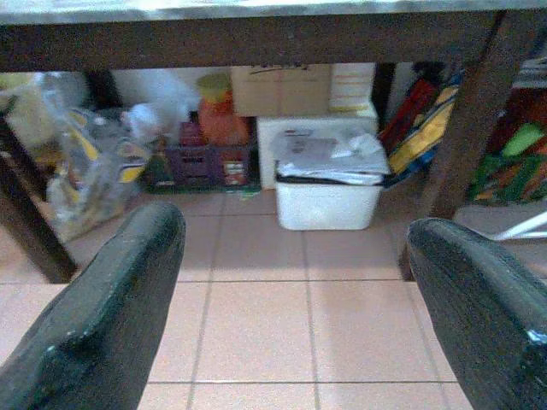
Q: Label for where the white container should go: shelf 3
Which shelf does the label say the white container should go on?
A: The label says it should go on shelf 3.
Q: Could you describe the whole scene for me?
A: The view looks under a table with a dark frame standing on a pale pinkish tiled floor. Various items are stored toward the back, including a cardboard box, a white container with papers on top, a purple crate and a clear plastic bag. Two dark, shiny gripper fingers reach in from the lower left and lower right.
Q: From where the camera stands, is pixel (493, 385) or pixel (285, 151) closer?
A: Pixel (493, 385).
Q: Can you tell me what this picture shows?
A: It shows the tiled floor beneath a table, with boxes, bags and containers stored at the back and two dark gripper fingers in the foreground.
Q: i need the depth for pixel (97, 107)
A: 48.1 inches.
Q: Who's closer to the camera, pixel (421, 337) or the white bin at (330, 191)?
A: Pixel (421, 337).
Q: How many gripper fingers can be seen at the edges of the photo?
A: Two
